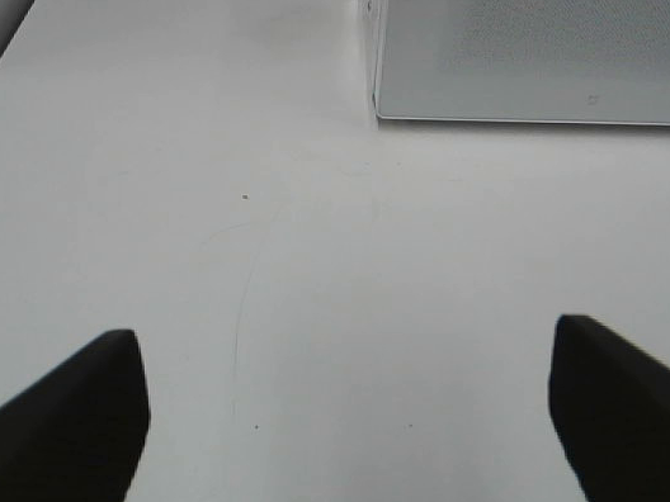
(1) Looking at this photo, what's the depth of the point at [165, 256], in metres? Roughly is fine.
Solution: 0.45m
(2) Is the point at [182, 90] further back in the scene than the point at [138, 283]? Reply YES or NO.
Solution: YES
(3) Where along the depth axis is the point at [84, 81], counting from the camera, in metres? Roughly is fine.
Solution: 0.58m
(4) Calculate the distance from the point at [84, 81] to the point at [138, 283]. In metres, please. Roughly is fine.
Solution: 0.25m
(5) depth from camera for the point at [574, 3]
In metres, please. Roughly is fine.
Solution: 0.44m
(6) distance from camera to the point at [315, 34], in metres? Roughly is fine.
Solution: 0.63m
